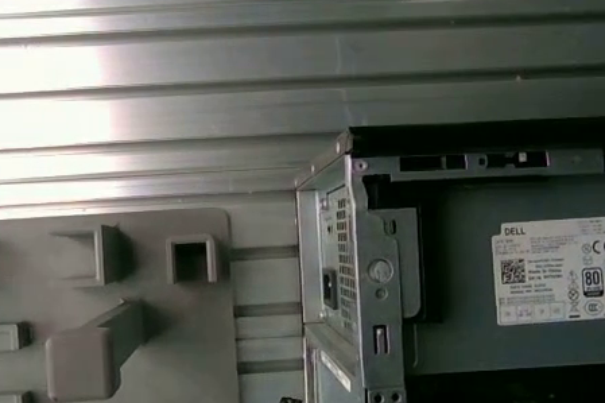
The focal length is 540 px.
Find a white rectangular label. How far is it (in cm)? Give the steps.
Pixel: (586, 267)
Edge pixels: (579, 218), (585, 319)
Size in the image = sqrt((585 - 579)^2 + (319 - 218)^2) = 101 px
True size: about 4.2 cm
Distance from the camera = focal length * true size / size in the image = 540 * 4.2 / 101 = 22.5 cm
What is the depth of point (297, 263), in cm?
37.9
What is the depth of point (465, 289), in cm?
22.1
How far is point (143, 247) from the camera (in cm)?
37.0
